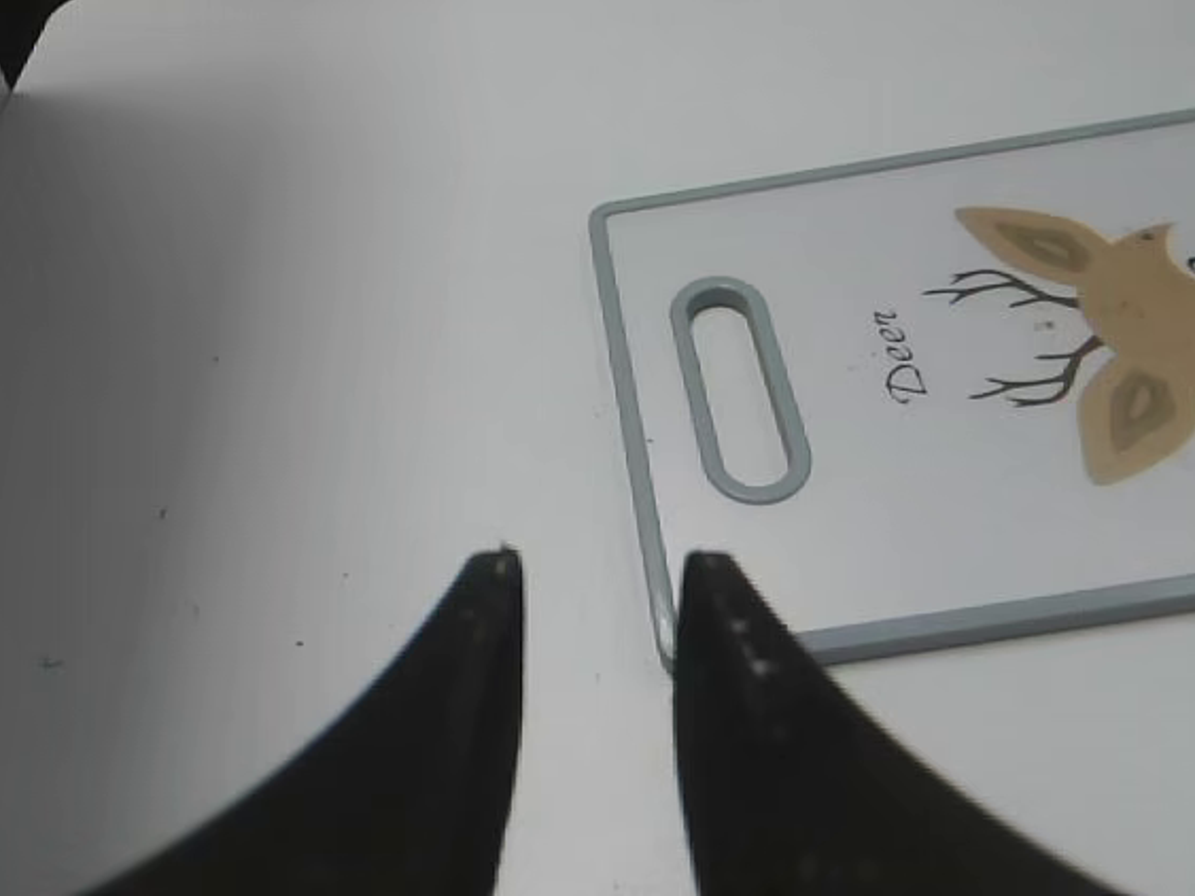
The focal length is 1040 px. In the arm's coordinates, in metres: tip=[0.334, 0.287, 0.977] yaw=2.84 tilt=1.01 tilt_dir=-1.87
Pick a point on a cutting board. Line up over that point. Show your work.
Cutting board: at (915, 578)
Going straight down, the gripper lands: below the image
Gap right in the image ≈ 0.110 m
Gap up in the image ≈ 0.110 m
Image right, in the arm's axes = (cos(yaw), sin(yaw)) = (cos(2.84), sin(2.84)) = (-0.955, 0.297)
Image up, in the arm's axes = (-sin(yaw), cos(yaw)) = (-0.297, -0.955)
Move = gap right × image right + gap up × image up = 0.110 × (-0.955, 0.297) + 0.110 × (-0.297, -0.955) = (-0.138, -0.072) m
New position = tip + move = (0.334, 0.287) + (-0.138, -0.072) = (0.196, 0.215) m
Distance to move = √((-0.138)² + (-0.072)²) = 0.156 m
Lined up before moving (within 0.02 m)? 0.156 ≥ 0.02, so no
